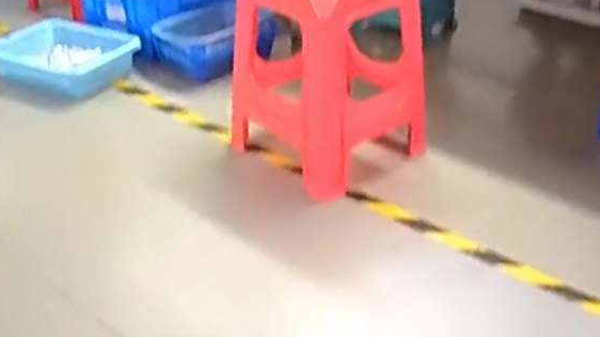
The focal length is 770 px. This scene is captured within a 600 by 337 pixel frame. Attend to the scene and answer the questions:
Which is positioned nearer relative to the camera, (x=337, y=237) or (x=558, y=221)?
(x=558, y=221)

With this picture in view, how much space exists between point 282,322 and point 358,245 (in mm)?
228

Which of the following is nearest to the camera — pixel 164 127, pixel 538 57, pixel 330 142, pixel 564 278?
pixel 564 278

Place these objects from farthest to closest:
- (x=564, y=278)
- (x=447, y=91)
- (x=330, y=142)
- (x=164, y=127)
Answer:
(x=447, y=91), (x=164, y=127), (x=330, y=142), (x=564, y=278)

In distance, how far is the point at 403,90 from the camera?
172.6cm

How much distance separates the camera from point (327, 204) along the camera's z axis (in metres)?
1.690

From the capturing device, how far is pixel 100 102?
6.859ft

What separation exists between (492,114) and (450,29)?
0.384 m

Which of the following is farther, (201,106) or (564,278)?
(201,106)

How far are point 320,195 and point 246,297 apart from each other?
286mm

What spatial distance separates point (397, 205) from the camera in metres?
1.604

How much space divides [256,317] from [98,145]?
27.74 inches

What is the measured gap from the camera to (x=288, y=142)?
69.15 inches

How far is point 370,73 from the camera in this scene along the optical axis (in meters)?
1.732

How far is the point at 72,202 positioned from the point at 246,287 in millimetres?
542

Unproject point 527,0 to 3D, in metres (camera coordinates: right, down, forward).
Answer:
(0.749, -0.553, 2.519)

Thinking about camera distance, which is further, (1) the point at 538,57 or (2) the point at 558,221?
(1) the point at 538,57

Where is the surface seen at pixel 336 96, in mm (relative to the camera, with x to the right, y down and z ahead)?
(76, -148, 1588)

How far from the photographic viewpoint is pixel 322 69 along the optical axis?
1573 millimetres

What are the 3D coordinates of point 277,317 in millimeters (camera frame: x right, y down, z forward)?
(-46, 301, 1565)

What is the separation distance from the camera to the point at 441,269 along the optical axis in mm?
1528

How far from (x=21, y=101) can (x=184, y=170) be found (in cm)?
55.8

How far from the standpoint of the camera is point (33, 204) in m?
1.844
